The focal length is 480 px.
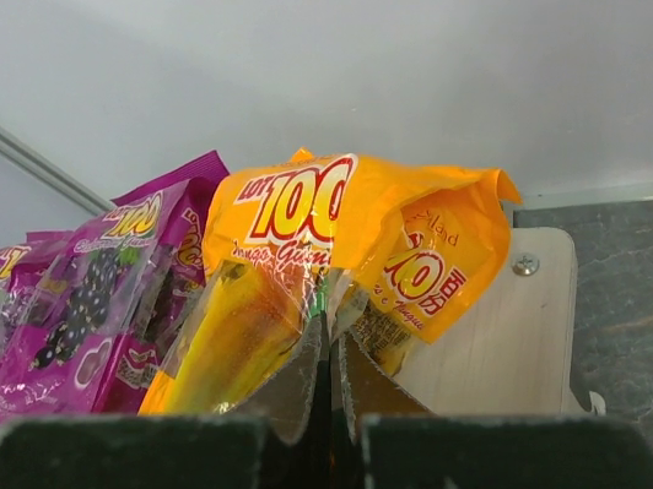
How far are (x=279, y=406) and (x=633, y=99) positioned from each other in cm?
55.2

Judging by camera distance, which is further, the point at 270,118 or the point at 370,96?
the point at 270,118

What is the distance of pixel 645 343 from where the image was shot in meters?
0.48

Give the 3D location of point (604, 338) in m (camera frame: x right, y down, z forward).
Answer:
(0.301, 0.102, 0.505)

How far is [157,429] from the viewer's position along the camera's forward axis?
0.109 ft

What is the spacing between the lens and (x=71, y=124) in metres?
0.76

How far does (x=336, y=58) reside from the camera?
532 mm

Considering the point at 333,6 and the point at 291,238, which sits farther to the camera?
the point at 333,6

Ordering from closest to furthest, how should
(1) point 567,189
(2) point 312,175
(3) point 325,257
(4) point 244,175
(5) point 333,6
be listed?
(3) point 325,257, (2) point 312,175, (4) point 244,175, (5) point 333,6, (1) point 567,189

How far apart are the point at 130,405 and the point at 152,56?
0.49 meters

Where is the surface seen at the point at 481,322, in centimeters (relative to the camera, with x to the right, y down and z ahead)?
(7.0, 3.5, 21.3)

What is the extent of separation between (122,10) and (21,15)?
0.15 m

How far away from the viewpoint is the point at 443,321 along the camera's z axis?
0.557ft

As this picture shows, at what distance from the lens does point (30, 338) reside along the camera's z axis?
0.28 metres

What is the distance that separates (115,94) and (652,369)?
734 mm

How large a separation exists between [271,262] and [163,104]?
575 millimetres

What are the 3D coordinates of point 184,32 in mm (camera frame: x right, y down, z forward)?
(-160, -240, 552)

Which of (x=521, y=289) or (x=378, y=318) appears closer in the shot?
(x=378, y=318)

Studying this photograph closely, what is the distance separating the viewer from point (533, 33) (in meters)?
0.45

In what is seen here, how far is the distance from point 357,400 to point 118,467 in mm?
56

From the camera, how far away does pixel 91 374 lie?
0.781 feet

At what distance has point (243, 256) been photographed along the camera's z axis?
0.18m

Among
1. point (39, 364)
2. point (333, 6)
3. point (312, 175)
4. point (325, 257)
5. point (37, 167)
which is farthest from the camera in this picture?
point (37, 167)
